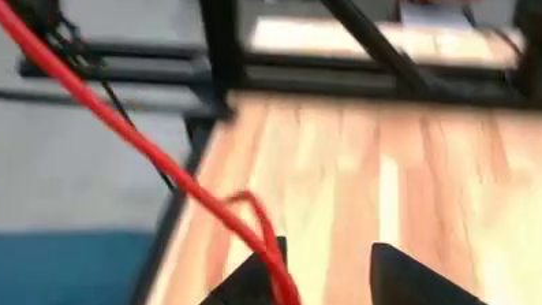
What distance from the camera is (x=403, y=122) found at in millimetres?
499

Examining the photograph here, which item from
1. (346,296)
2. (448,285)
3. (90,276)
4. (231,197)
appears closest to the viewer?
(448,285)

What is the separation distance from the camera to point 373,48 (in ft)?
1.586

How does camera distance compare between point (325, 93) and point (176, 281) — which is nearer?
point (176, 281)

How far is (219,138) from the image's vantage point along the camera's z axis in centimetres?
49.1

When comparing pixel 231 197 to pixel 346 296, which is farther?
pixel 231 197

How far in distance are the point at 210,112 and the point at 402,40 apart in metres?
0.298

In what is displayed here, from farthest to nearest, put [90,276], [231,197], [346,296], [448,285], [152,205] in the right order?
[152,205] > [90,276] > [231,197] > [346,296] > [448,285]

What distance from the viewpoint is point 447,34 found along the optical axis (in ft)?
2.076

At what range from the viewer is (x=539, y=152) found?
0.454 meters

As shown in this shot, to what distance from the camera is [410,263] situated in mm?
88

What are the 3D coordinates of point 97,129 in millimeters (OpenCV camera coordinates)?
(-643, -84, 1682)

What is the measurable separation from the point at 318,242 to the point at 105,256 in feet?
0.821

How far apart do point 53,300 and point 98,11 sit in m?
2.153

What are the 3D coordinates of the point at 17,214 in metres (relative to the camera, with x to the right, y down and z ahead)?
(-0.795, 0.195, 1.404)

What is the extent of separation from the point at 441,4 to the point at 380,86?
66.06 inches

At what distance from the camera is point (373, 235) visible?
38.8 centimetres

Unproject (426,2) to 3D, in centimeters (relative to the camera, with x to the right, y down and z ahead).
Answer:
(68.6, -65.7, 195.3)

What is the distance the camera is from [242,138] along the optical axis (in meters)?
0.490

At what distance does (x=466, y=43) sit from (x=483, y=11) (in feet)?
5.342

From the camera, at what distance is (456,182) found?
429mm

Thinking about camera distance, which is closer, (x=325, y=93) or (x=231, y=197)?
(x=231, y=197)

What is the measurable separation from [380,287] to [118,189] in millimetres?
1469
